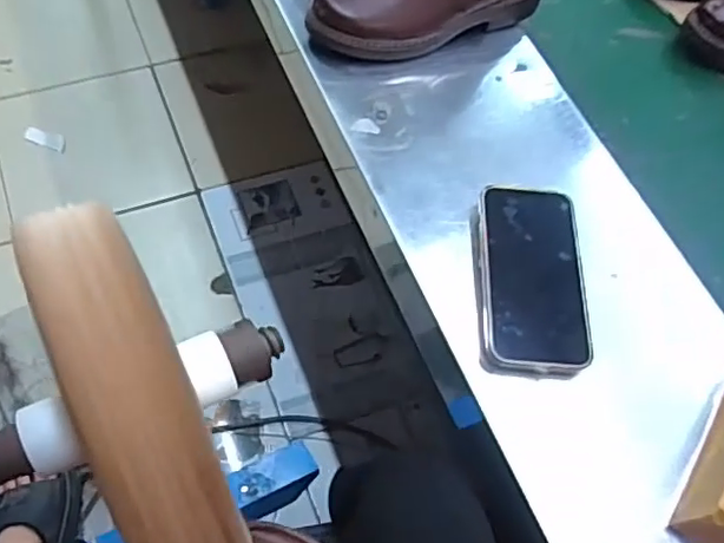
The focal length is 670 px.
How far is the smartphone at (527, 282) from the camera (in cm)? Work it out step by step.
Edge pixels: (531, 189), (537, 375)
Actual size across the line of sight ~ 15.2 cm
Size in pixels = sqrt((537 - 531)**2 + (375 - 189)**2) = 186 px
Depth = focal length * actual size / size in pixels = 670 * 15.2 / 186 = 54.8 cm
